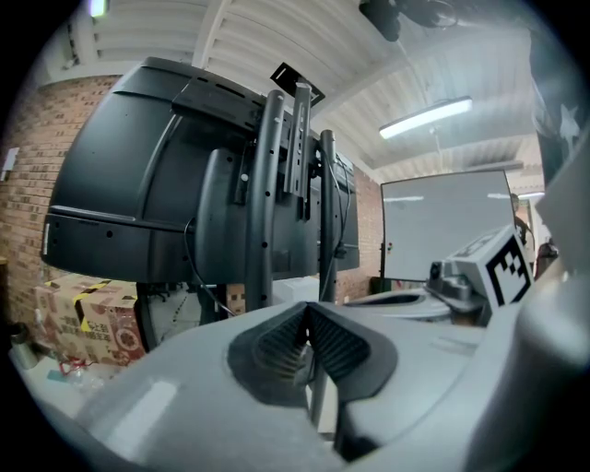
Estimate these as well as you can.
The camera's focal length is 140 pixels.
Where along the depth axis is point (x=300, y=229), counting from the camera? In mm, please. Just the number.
400
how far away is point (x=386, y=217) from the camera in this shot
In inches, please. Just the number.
43.5
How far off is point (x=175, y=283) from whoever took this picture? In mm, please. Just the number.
223
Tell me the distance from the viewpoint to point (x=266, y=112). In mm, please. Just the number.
251
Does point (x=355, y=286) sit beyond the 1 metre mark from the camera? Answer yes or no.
yes
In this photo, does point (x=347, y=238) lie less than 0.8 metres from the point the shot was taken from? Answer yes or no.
yes
